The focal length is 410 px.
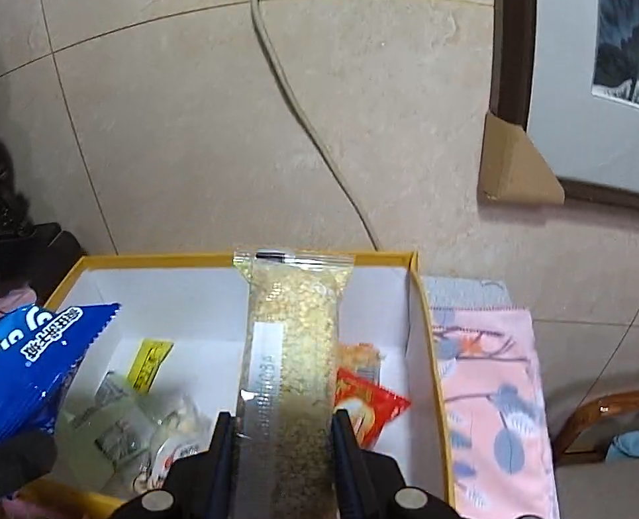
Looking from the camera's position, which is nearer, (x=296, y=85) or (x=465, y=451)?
(x=465, y=451)

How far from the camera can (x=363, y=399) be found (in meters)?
0.295

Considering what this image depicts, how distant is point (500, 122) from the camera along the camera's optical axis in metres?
0.349

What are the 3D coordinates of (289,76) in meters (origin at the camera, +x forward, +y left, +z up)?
(0.381, 0.027, 0.186)

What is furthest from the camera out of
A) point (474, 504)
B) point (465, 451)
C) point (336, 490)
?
point (465, 451)

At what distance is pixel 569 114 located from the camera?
332 mm

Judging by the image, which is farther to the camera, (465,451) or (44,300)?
(44,300)

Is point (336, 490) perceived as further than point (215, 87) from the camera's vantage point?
No

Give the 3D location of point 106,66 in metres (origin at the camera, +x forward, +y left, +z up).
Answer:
(0.376, 0.229, 0.227)

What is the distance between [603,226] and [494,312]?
0.196 meters

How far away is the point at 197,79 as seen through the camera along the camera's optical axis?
38.7 cm

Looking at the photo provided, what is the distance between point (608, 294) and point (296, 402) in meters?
0.573

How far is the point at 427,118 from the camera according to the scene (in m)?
0.393

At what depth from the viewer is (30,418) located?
11.3 centimetres

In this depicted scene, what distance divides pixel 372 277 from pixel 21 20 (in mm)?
505

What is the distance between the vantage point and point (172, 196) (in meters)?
0.475

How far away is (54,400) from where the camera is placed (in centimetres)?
12.3

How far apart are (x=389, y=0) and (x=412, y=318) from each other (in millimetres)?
295

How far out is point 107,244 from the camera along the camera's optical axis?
0.529 metres

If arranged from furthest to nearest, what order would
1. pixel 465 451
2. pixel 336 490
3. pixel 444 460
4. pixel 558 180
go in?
pixel 558 180
pixel 465 451
pixel 444 460
pixel 336 490

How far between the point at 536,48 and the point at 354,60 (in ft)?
0.576

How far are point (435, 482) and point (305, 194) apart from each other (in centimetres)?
33.6

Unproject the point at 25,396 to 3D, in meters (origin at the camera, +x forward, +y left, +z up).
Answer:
(0.113, 0.106, -0.046)
